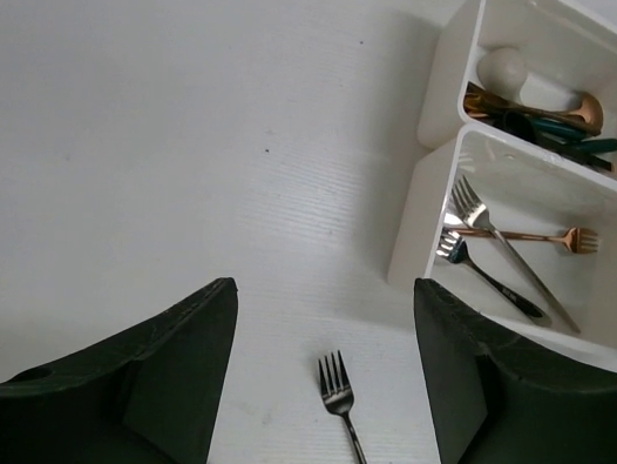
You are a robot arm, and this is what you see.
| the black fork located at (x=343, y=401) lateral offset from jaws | 0.9cm to the right |
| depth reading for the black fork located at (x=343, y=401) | 39.1cm |
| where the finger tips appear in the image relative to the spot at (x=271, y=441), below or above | above |
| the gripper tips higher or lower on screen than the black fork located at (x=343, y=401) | higher |
